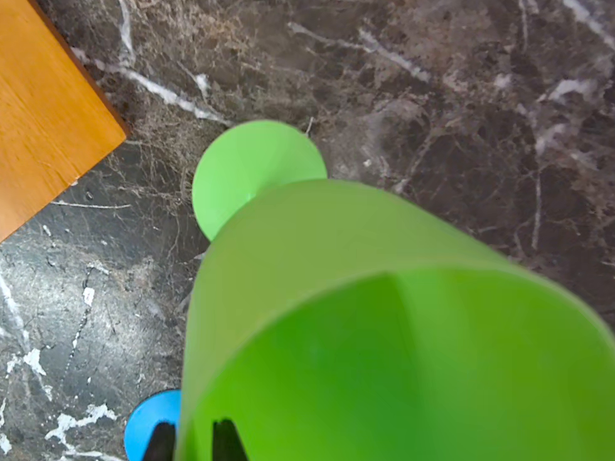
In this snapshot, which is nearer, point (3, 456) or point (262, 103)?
point (262, 103)

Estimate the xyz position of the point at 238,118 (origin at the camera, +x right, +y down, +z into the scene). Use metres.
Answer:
(-0.039, -0.058, 0.229)

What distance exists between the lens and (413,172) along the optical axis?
0.268m

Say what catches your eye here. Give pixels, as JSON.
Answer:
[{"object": "green wine glass", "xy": [408, 381]}]

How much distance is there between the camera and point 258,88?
0.745 ft

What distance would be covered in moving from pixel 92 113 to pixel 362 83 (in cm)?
14.5

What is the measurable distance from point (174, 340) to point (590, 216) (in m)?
0.261

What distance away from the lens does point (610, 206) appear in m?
0.308

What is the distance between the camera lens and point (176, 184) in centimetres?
22.9

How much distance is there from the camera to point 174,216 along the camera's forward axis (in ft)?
0.770

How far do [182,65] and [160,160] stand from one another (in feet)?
0.163

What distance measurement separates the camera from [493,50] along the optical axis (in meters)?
0.258

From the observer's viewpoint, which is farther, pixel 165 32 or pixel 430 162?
pixel 430 162

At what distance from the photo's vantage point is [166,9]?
0.202 metres

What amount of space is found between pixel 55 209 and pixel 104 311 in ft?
0.218

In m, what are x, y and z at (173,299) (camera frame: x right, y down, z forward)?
(-0.082, 0.040, 0.250)

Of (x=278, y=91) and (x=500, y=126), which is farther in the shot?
(x=500, y=126)

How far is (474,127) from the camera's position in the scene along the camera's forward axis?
269 millimetres
